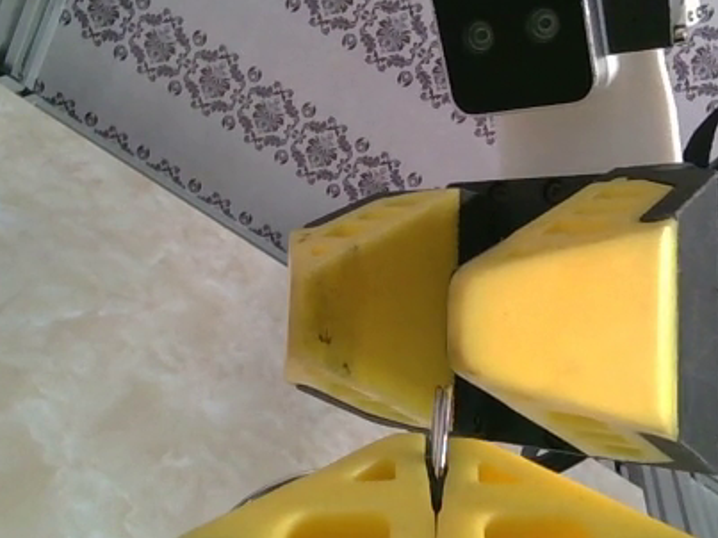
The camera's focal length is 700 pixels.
[request] Estimate the distance from the camera to point [708, 380]. Use centimetres. Digits only.
[reply] 12.2
[request] Estimate the distance from the camera to point [351, 294]. Use centimetres. Digits only.
[reply] 13.4
[request] Estimate the distance from the camera to point [610, 75]. Use centimetres. Digits only.
[reply] 16.9
[request] Estimate the distance from the camera to point [629, 451]. Use centimetres. Digits only.
[reply] 12.0
